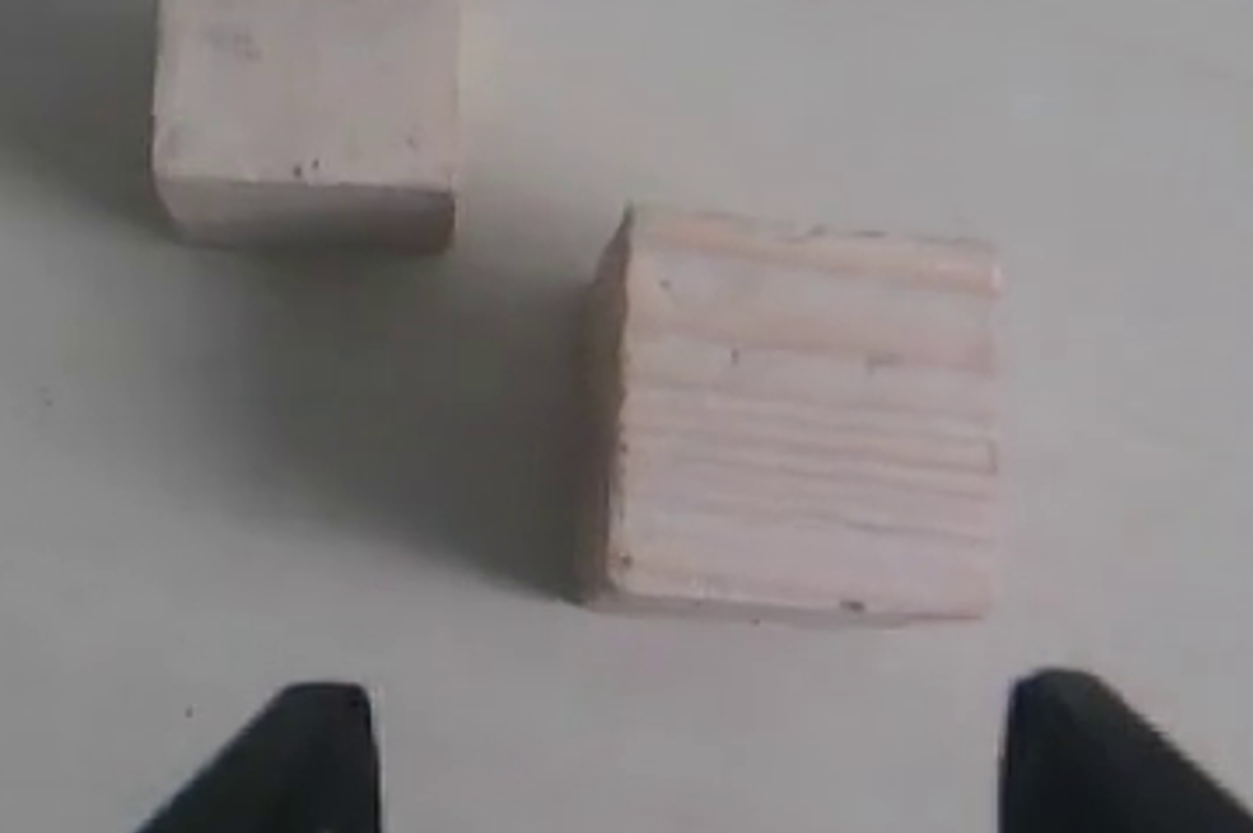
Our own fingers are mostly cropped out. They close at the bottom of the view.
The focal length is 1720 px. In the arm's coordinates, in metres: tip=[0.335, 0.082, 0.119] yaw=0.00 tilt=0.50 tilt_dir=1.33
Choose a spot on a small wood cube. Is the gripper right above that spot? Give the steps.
Small wood cube: pixel (796, 449)
Where the gripper would land: (540, 671)
Gap right in the picture ≈ 0.028 m
Gap up in the picture ≈ 0.031 m
Picture right, in the arm's axes = (cos(yaw), sin(yaw)) = (cos(0.00), sin(0.00)) = (1.000, 0.000)
Picture up, in the arm's axes = (-sin(yaw), cos(yaw)) = (0.000, 1.000)
Move = gap right * picture right + gap up * picture up = 0.028 * (1.000, 0.000) + 0.031 * (0.000, 1.000) = (0.028, 0.031) m
New position = tip + move = (0.335, 0.082) + (0.028, 0.031) = (0.363, 0.113) m
Length of the move = sqrt(0.028^2 + 0.031^2) = 0.042 m
Lined up (within 0.02 m)? 0.042 >= 0.02, so no
